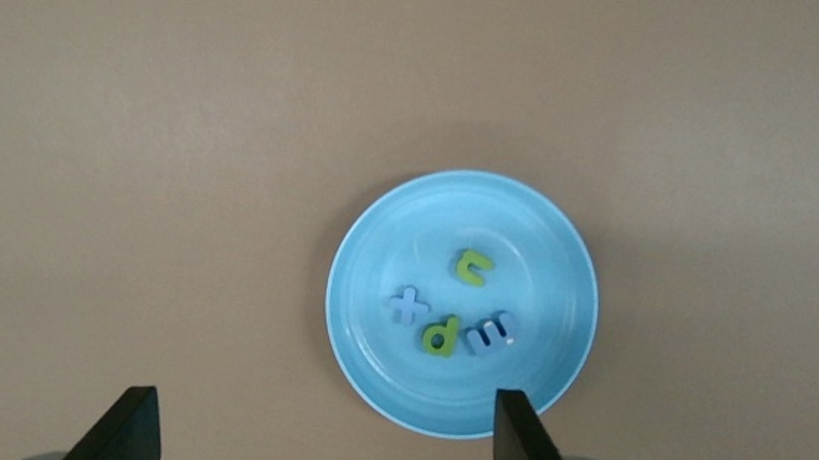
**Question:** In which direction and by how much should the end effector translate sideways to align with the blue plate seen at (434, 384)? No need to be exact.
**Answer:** 7 cm to the right

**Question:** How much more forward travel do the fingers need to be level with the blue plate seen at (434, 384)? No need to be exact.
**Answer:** Around 27 cm

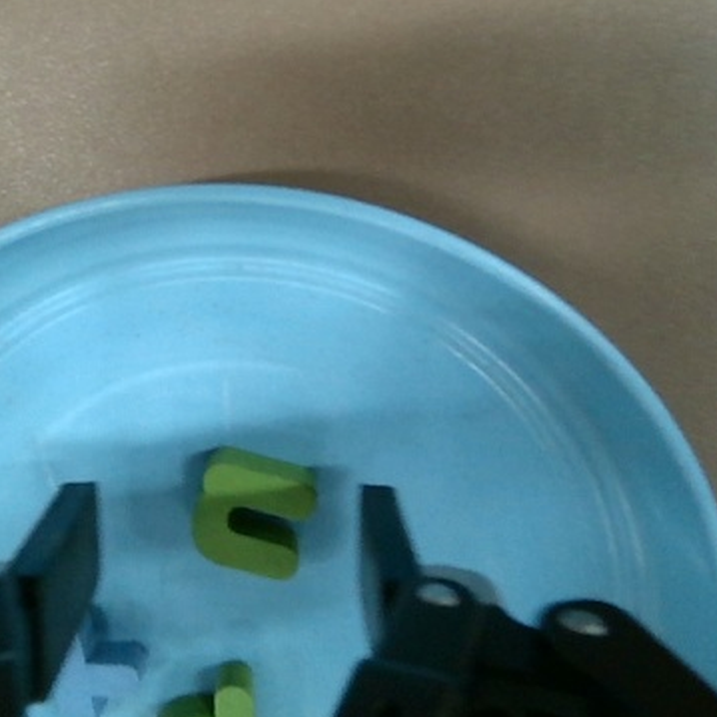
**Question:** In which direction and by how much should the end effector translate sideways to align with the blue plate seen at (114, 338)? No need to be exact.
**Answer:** 2 cm to the left

